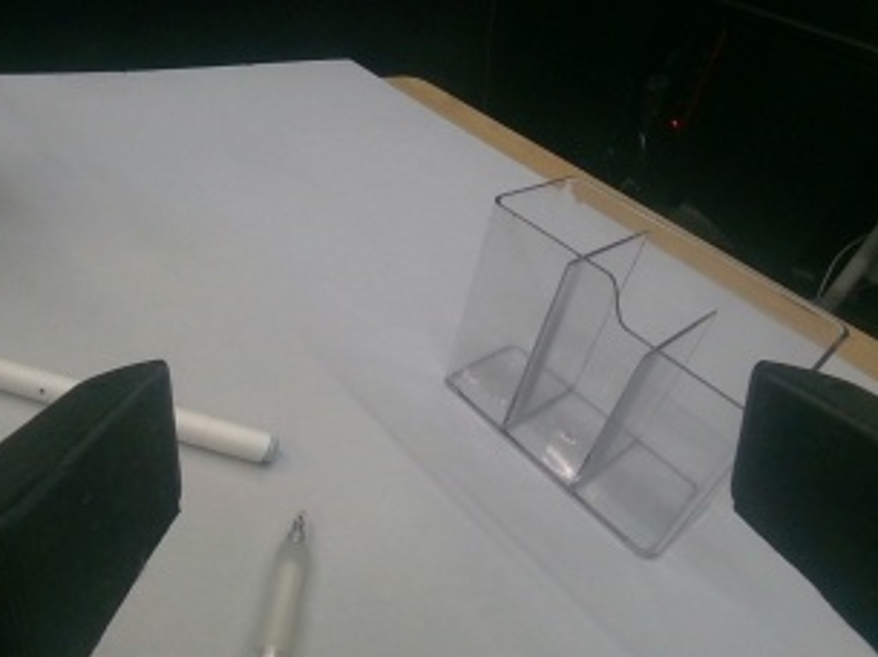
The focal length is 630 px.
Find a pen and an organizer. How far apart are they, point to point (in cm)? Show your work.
Pen: pixel (208, 433), depth: about 25.3 cm
Organizer: pixel (611, 347), depth: about 23.2 cm
Offset across the image: about 15.9 cm
Depth offset = 25.3 - 23.2 = 2.1 cm
Distance = sqrt(offset across the image^2 + depth offset^2) = sqrt(15.9^2 + 2.1^2) = 16.0 cm
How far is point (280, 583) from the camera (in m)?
0.22
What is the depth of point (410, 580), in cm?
23.0
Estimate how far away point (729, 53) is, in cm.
186.2
